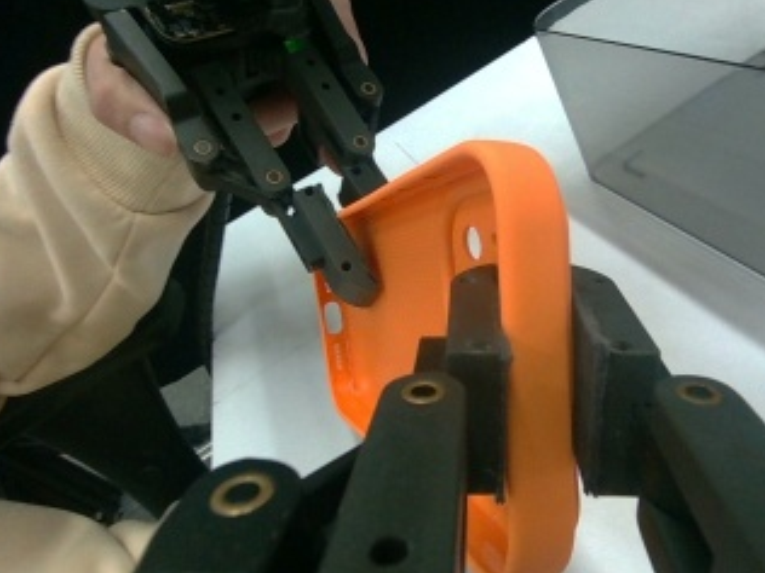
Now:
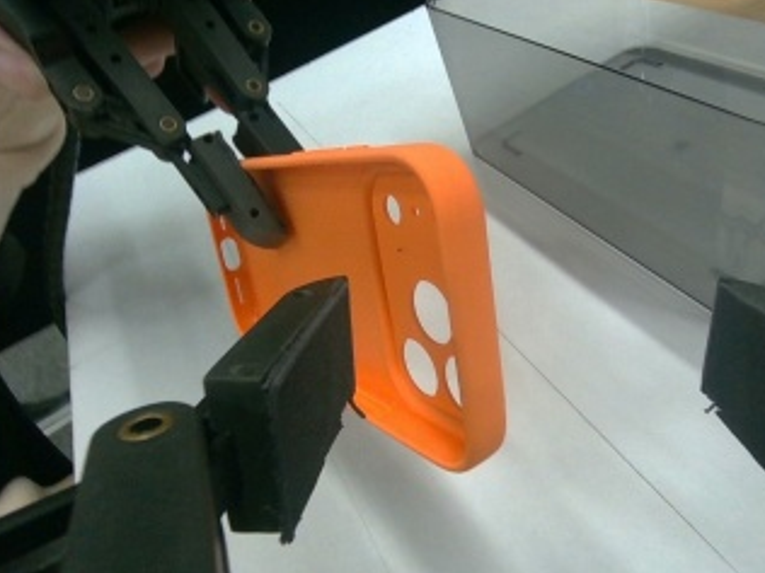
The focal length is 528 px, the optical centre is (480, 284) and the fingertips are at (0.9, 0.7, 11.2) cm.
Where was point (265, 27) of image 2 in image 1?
[377, 88]
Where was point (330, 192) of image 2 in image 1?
[414, 229]
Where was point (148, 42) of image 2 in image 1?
[275, 112]
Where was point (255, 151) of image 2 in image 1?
[351, 200]
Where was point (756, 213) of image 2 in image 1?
out of view
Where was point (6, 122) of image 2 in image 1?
[163, 188]
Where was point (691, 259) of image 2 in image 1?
out of view
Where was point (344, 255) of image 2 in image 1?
[428, 304]
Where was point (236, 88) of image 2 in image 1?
[343, 145]
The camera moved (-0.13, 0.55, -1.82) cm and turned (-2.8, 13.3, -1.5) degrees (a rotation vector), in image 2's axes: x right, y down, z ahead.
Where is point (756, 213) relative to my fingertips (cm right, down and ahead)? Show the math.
Match in image 1: out of view, so can't triangulate
Estimated depth ≈ 17.3 cm
Right of the camera = (x - centre x) * depth / focal length = (756 - 480) * 17.3 / 528 = 9.0 cm
Down from the camera = (y - centre y) * depth / focal length = (213 - 284) * 17.3 / 528 = -2.3 cm
Offset = (right, down, depth) - fingertips = (9.0, -2.3, 17.3) - (0.9, 0.7, 11.2) = (8.1, -3.0, 6.1) cm
Would closing now pinch that exact spot? no
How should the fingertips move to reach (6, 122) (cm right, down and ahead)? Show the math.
Match in image 1: (163, 188)
Lens distortion: small
With the camera's turn undone = (163, 188) rotated by (2.8, -13.3, 1.5) degrees = (-37, 127)
Parallax in x = -37 - 6 = -43 px
Pixels from centre = -37 - 480 = -517 px
Depth = (focal length * move right - pixels from centre * move ahead) / parallax = (528 * (-0.13) - (-517) * (-1.82)) / (-43) = (-68.64 - 940.94) / (-43) = -1009.58 / (-43) = 23.5 cm
Right of the camera ≈ -21.3 cm
Down from the camera ≈ -7.3 cm
Offset = (right, down, depth) - fingertips = (-21.3, -7.3, 23.5) - (0.9, 0.7, 11.2) = (-22.2, -8.0, 12.3) cm
Would closing now pinch that exact spot? no
